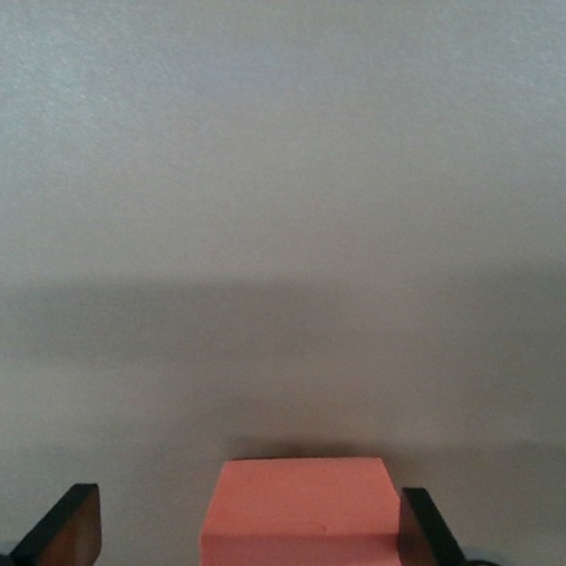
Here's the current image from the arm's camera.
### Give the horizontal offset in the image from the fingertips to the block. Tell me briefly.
Around 1.5 centimeters right.

